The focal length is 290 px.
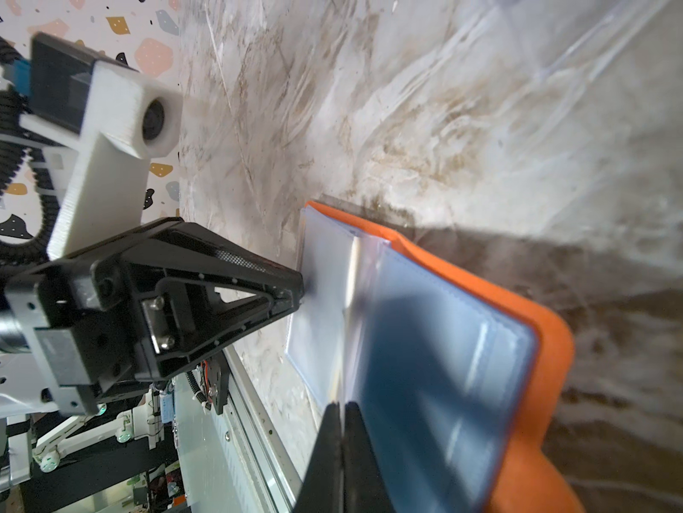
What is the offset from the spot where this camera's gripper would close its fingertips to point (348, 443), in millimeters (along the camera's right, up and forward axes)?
(2, 5, -20)

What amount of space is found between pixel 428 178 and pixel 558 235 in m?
0.046

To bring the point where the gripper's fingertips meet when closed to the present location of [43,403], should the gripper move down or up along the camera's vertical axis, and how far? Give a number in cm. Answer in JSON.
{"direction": "down", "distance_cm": 8.6}

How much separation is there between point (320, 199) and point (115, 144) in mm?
96

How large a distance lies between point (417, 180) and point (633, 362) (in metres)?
0.078

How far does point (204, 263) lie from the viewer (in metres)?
0.141

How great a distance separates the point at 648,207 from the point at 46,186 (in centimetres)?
22.5

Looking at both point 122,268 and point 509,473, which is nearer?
point 509,473

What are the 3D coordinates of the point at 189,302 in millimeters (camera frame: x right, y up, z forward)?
(-81, -23, 154)

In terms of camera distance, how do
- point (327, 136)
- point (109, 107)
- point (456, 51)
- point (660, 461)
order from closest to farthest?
point (660, 461), point (456, 51), point (109, 107), point (327, 136)

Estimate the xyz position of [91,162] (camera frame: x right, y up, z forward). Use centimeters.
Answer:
(-10.7, 3.8, 12.3)

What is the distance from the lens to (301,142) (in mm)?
180

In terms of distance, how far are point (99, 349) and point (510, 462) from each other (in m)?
0.157

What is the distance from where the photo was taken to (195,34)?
0.375 metres

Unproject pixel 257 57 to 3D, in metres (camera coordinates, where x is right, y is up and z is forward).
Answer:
(-0.066, 0.147, 0.226)

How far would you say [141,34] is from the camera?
494mm

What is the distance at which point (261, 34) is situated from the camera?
0.715 feet

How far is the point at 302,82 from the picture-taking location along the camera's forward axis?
6.88 inches

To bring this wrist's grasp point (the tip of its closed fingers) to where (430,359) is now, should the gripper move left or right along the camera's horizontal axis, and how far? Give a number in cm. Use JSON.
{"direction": "right", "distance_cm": 2.8}

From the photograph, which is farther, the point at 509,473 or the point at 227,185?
the point at 227,185

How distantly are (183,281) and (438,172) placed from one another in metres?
0.121

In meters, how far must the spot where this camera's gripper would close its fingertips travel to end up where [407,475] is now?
0.028

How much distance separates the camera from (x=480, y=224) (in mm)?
93

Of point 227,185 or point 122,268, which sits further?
point 227,185

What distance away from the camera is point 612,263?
6.8 centimetres

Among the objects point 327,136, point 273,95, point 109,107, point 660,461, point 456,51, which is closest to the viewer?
point 660,461

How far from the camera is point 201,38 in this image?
0.356 metres
